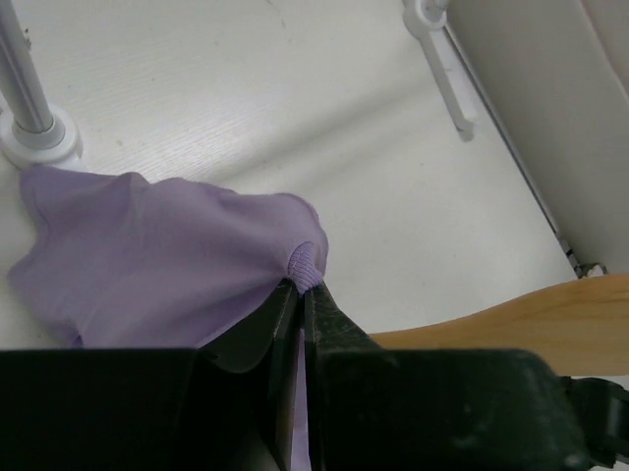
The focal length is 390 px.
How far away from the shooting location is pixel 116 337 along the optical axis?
25.9cm

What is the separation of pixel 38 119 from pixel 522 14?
62.6 centimetres

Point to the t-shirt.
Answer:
[167, 255]

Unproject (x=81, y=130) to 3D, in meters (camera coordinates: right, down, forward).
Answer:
(-0.221, -0.103, 0.356)

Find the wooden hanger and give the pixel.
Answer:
(511, 319)

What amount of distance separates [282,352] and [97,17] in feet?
1.434

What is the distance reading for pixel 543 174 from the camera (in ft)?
2.126

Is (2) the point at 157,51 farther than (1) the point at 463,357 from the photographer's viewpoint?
Yes

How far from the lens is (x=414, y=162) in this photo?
524mm

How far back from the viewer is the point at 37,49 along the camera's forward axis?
0.352 m

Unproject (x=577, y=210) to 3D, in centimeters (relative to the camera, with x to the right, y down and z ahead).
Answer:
(43.5, -5.1, 63.6)

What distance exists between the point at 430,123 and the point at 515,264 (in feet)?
0.815

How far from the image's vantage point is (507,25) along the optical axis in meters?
0.578

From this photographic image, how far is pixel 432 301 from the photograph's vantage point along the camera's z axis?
0.499 meters

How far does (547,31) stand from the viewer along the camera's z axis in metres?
0.545

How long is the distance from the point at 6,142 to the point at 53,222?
79 millimetres

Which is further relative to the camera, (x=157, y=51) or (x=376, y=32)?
(x=376, y=32)

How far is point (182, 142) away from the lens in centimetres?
39.4

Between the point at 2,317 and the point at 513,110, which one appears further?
the point at 513,110
